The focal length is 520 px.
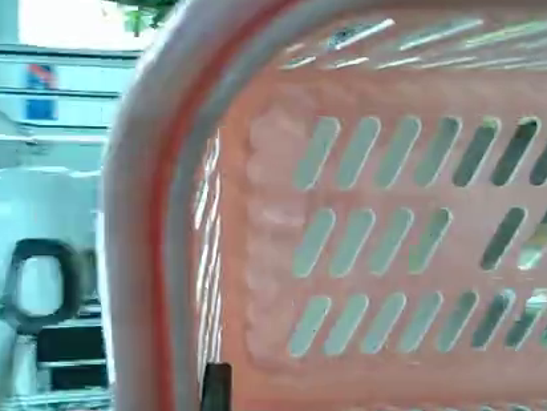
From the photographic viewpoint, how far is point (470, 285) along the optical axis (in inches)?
9.79

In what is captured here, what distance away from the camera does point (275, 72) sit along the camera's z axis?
22.0 centimetres

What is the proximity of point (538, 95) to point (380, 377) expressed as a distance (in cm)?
14.3

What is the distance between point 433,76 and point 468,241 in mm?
77

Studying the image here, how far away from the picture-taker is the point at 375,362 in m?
0.247

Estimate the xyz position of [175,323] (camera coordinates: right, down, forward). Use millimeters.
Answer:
(-16, 19, 82)

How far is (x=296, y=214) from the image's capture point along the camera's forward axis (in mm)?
232

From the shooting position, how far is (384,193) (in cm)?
23.4

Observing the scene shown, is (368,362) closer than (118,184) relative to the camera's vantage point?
No

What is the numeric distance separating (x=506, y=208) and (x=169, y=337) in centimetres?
20.1

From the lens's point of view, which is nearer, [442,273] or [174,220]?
[174,220]

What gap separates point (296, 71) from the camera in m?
0.220

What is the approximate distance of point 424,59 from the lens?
202 millimetres

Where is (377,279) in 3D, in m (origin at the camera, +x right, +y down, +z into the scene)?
(0.048, 0.035, 0.245)

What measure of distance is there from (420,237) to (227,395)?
5.50 inches

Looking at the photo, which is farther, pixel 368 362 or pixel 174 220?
pixel 368 362

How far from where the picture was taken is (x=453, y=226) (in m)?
0.240

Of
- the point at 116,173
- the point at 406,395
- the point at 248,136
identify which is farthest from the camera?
the point at 406,395

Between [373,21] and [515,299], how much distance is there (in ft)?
0.681

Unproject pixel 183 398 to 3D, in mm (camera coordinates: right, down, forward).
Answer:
(-15, 32, 85)

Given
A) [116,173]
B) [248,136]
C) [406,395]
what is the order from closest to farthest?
[116,173]
[248,136]
[406,395]

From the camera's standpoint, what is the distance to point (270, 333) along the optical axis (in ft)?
0.787

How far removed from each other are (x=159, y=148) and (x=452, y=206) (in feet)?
0.622
